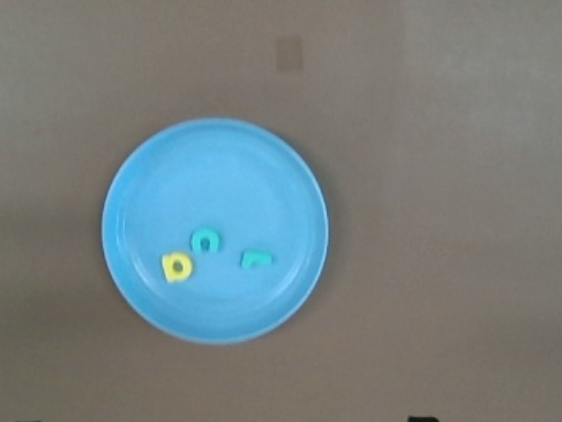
The blue plate near (217, 228) has a width of 197 mm.
The picture puts the blue plate near (217, 228) at a depth of 556 mm.
